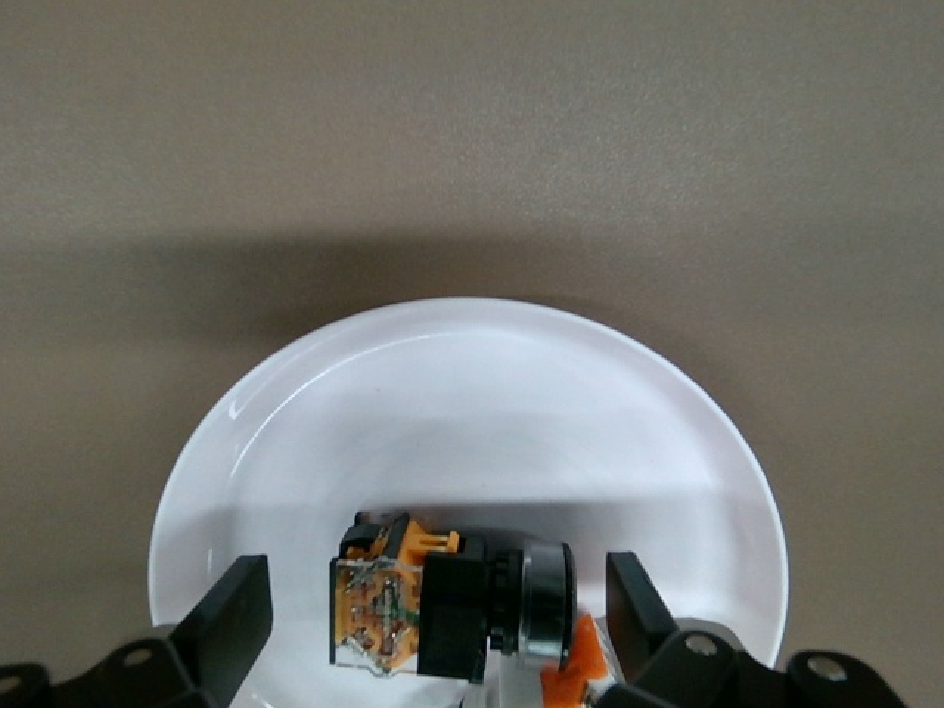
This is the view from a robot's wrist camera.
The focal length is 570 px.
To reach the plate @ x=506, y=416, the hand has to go right.
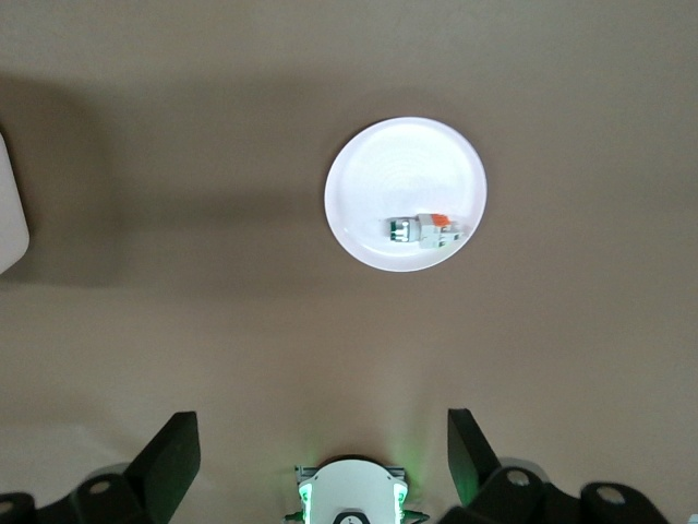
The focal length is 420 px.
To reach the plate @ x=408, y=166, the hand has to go right.
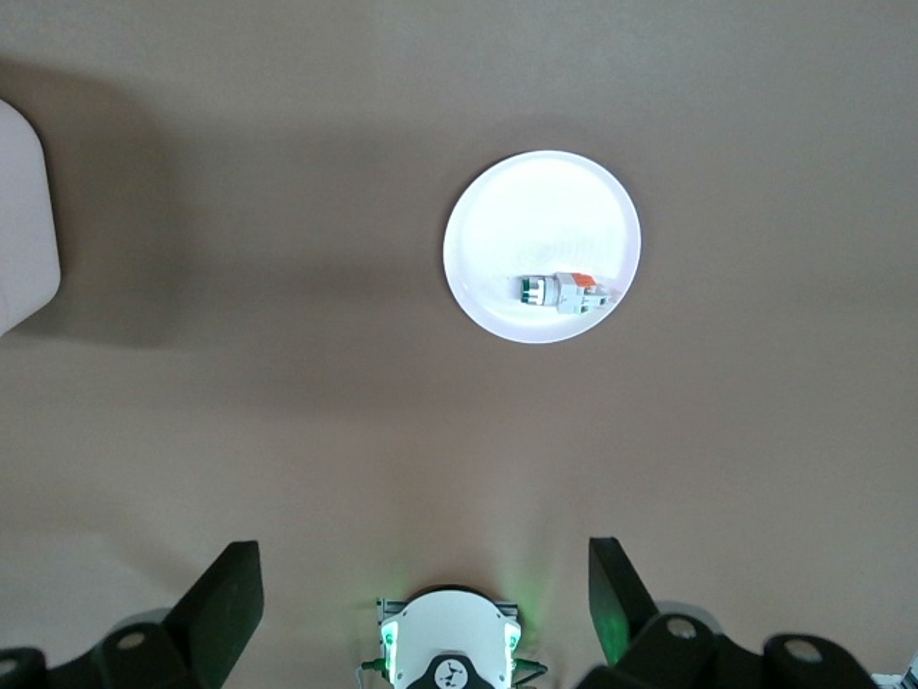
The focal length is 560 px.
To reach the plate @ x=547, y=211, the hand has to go right.
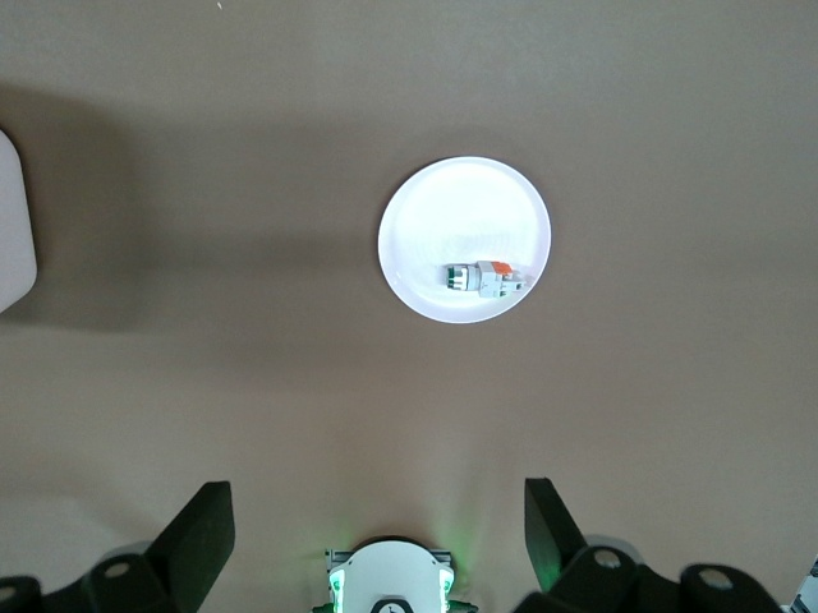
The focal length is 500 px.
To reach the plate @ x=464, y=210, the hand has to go right.
